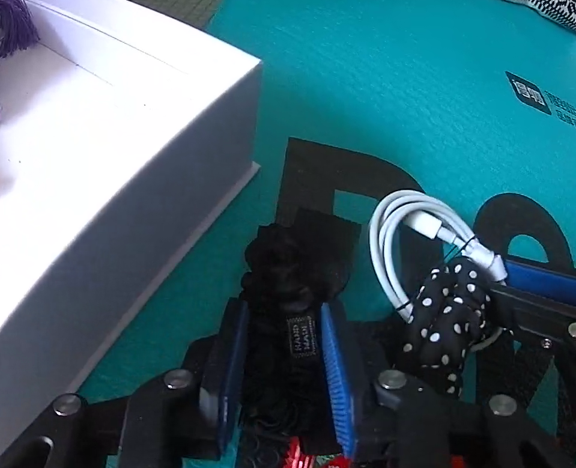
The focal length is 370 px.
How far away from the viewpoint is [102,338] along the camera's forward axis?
111 millimetres

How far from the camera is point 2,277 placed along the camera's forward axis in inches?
4.60

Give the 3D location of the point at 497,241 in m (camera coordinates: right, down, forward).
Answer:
(0.107, 0.005, 0.168)

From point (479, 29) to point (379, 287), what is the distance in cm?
27.8

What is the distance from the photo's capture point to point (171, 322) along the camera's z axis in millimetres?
126

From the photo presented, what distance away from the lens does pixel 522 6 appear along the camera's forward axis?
13.57 inches

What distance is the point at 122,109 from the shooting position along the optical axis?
0.527ft

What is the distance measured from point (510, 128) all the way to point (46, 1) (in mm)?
297

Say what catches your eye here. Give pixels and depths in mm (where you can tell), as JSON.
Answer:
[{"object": "teal mat", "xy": [410, 60], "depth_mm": 218}, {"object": "black scrunchie", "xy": [290, 265], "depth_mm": 121}, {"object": "open white box", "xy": [49, 241]}]

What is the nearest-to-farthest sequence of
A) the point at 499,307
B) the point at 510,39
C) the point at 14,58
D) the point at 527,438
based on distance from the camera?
the point at 527,438 → the point at 499,307 → the point at 14,58 → the point at 510,39

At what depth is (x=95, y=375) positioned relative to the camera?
112 mm

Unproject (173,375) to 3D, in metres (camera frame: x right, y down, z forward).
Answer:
(-0.027, 0.034, 0.080)

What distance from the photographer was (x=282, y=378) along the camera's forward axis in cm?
11.0

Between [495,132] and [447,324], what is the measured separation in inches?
6.06

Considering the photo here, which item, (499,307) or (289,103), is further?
(289,103)

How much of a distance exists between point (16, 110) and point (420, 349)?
218mm

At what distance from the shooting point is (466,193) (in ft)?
0.582

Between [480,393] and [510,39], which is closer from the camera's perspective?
[480,393]
